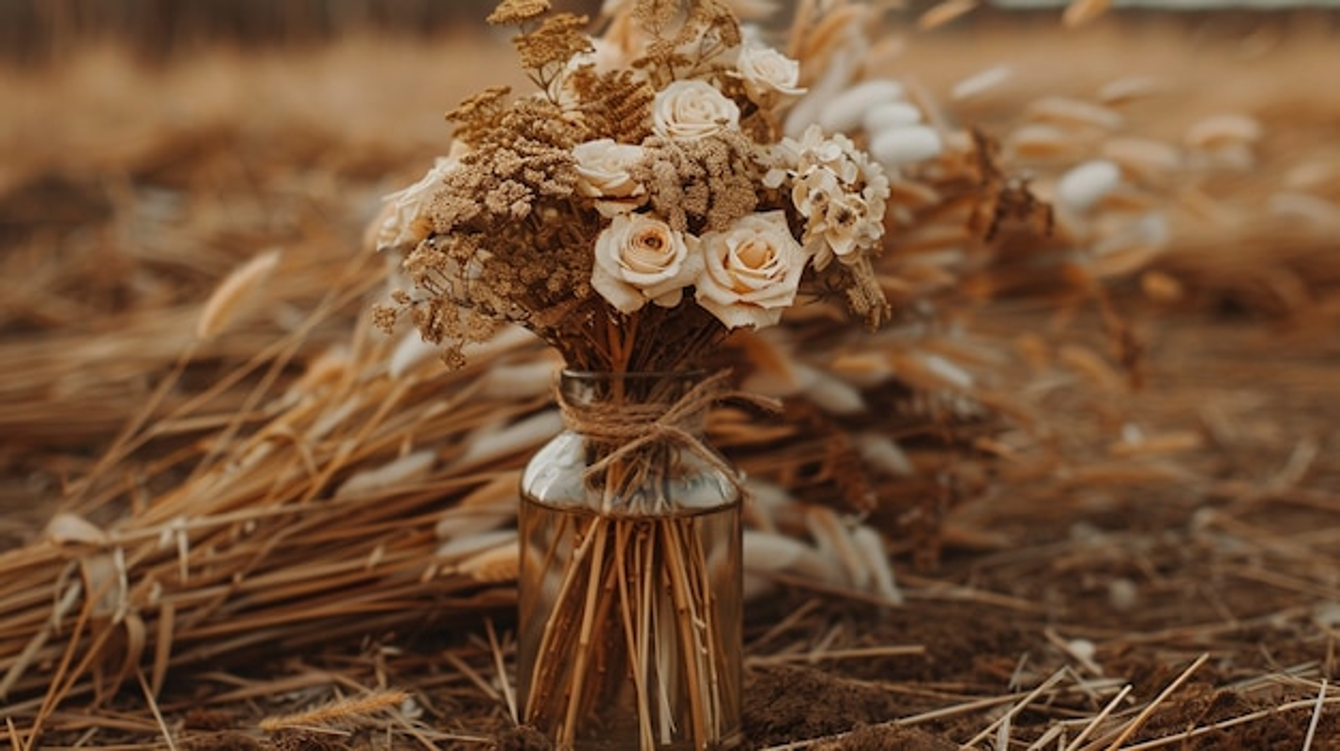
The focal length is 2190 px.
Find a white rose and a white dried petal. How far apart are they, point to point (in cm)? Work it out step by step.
White rose: pixel (750, 270), depth ≈ 76.0 cm
White dried petal: pixel (857, 103), depth ≈ 100.7 cm
Gap across the image ≈ 10.6 cm
Depth gap = 100.7 − 76.0 = 24.7 cm
Total distance = √(gap across the image² + depth gap²) = √(10.6² + 24.7²) = 26.9 cm
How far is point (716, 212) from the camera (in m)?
0.764
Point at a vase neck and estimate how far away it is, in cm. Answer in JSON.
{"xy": [634, 401], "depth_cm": 80.9}
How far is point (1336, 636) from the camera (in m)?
0.970
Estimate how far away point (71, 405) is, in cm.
128.1
